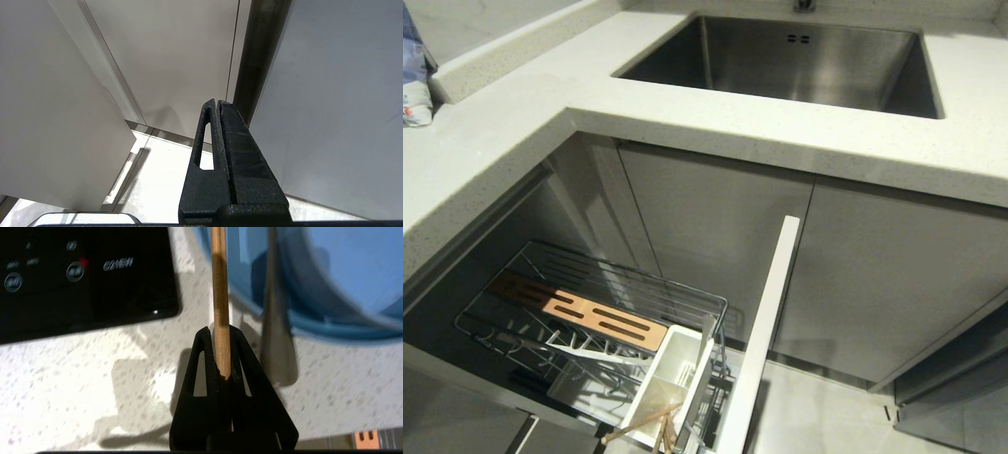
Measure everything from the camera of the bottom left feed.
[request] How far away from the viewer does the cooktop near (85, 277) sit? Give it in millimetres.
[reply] 152 millimetres
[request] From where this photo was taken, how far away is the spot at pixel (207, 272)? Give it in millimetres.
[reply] 153 millimetres
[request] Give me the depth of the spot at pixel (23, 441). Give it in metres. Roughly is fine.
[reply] 0.16 metres
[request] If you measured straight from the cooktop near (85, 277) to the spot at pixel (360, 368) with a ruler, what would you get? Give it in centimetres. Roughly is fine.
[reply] 22 centimetres
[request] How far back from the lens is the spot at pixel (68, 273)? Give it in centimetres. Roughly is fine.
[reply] 15 centimetres
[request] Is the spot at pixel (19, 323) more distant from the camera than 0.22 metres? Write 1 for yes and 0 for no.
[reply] 0
